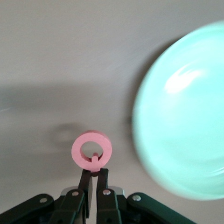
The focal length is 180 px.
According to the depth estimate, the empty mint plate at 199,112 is 22 centimeters from the camera.
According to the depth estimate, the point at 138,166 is 23 centimeters from the camera.
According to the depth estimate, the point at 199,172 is 23 centimeters from the camera.
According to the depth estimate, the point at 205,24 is 21 centimeters from the camera.
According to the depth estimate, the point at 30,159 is 21 centimeters from the camera.
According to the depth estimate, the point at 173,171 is 22 centimeters from the camera.
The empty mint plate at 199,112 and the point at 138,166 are 10 centimeters apart.
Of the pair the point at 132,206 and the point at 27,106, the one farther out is the point at 27,106.
